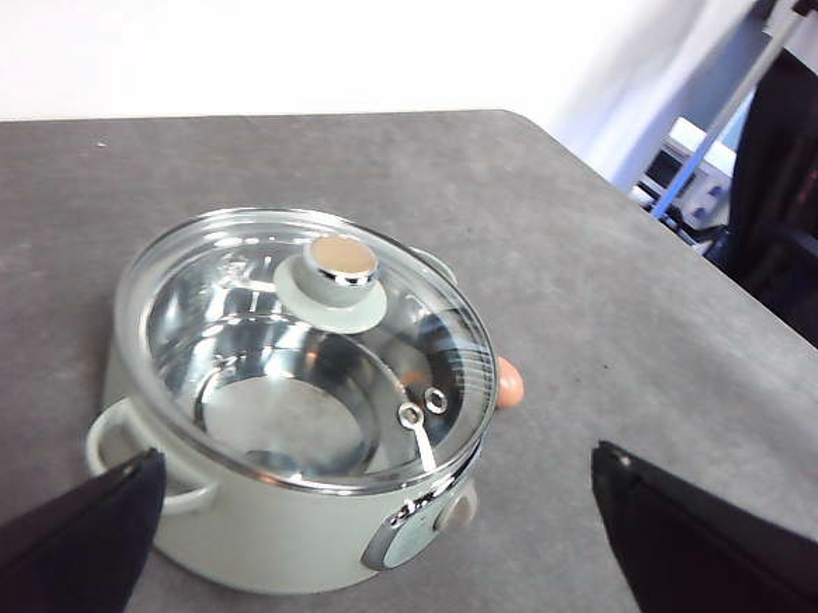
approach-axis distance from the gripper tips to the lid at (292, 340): 35.5 cm
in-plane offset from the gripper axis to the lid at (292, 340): left by 6.8 cm, down by 10.6 cm
